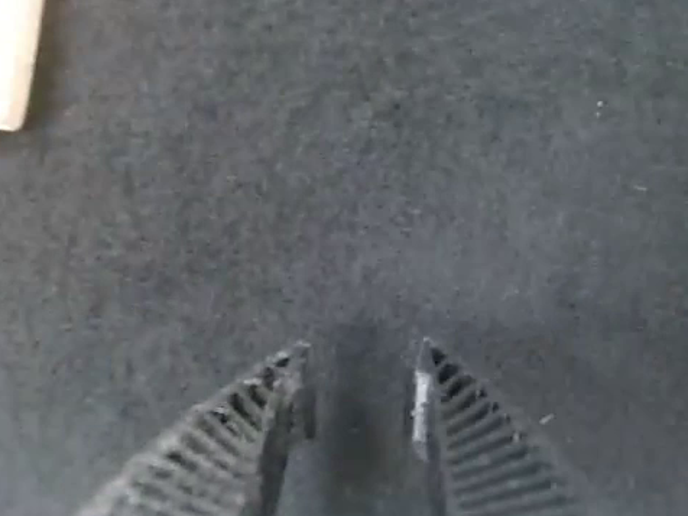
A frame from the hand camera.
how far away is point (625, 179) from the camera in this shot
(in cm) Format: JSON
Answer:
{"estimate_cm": 14.0}
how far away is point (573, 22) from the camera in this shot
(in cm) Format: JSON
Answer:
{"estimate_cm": 14.2}
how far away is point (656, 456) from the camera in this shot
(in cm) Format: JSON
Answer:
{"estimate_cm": 13.5}
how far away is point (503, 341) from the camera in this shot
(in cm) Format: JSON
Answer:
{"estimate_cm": 13.6}
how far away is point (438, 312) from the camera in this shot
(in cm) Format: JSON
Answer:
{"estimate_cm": 13.6}
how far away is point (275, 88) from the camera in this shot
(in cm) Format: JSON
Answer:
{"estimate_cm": 13.8}
